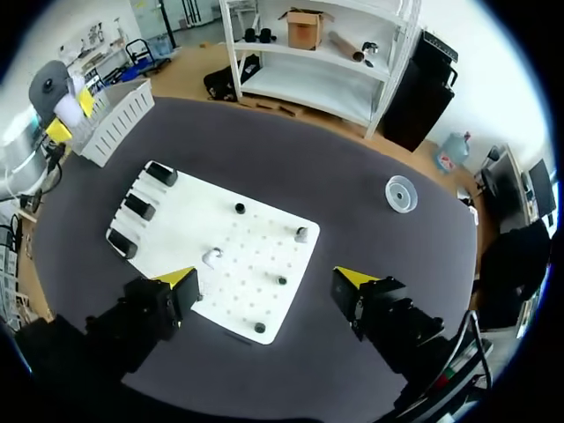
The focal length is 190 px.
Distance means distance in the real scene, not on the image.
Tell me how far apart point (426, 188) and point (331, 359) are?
321mm

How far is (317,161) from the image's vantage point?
272mm

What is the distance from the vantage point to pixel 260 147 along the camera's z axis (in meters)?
0.283

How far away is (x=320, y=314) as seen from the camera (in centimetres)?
18.8

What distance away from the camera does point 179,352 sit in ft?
0.534

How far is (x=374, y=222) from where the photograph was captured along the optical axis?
232 mm

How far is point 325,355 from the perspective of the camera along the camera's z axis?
16.5 cm

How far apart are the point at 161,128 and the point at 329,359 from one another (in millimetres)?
487

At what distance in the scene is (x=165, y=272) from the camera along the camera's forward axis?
0.201 m

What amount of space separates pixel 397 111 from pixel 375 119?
0.253 metres

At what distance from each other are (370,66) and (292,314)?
1.274 meters

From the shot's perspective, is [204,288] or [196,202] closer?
[204,288]

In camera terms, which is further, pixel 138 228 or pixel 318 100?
pixel 318 100

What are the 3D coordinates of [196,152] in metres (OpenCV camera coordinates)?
(-0.122, -0.089, 0.283)

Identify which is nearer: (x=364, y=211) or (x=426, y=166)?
(x=364, y=211)

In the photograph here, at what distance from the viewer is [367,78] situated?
3.948 feet

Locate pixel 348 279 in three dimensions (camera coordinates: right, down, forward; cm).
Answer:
(4.0, 3.9, 8.6)
